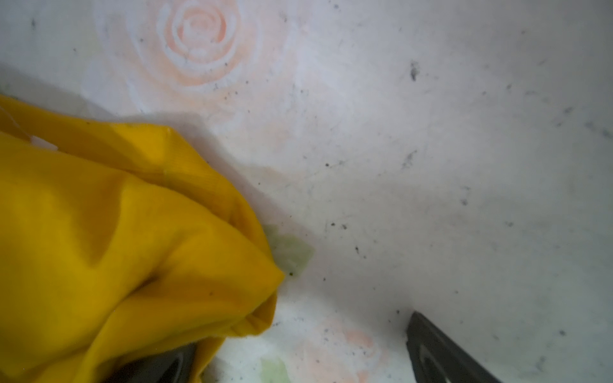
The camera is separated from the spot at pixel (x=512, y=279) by 0.09 metres.
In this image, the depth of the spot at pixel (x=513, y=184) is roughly 0.08 metres.
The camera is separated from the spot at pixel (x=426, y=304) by 0.09 metres.
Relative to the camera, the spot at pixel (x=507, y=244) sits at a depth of 0.09 metres.
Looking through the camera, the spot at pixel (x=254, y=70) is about 0.09 metres away.
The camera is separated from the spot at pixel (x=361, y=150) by 0.09 metres.
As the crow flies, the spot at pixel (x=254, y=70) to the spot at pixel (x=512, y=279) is 0.13 metres.
